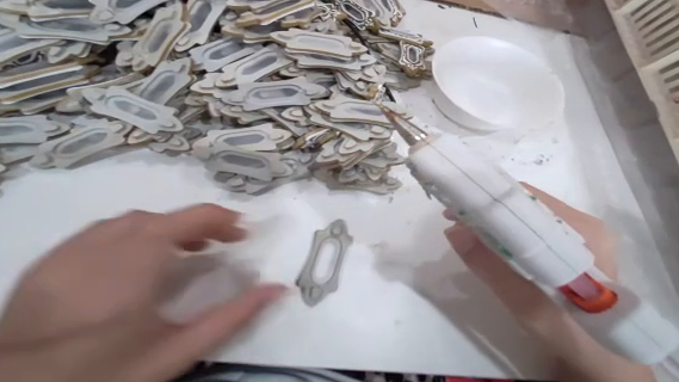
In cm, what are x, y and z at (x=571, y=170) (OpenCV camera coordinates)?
(20.1, -2.2, 31.2)

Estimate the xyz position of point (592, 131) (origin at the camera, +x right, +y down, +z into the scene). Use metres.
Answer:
(0.240, -0.073, 0.328)

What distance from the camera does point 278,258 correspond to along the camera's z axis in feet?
0.839

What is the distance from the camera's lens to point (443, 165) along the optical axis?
0.131 meters

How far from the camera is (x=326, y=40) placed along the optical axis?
225 millimetres

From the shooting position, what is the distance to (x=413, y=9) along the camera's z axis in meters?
0.336

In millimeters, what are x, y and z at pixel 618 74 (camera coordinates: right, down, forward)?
(301, -161, 349)

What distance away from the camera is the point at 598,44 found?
13.94 inches

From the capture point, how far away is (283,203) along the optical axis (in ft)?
0.873

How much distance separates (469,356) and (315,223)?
137mm

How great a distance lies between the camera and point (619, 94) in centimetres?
34.3

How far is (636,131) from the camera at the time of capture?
0.332 m

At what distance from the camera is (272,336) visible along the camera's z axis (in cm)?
24.8

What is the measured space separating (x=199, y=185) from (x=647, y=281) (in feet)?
1.100

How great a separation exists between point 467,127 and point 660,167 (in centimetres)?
19.1
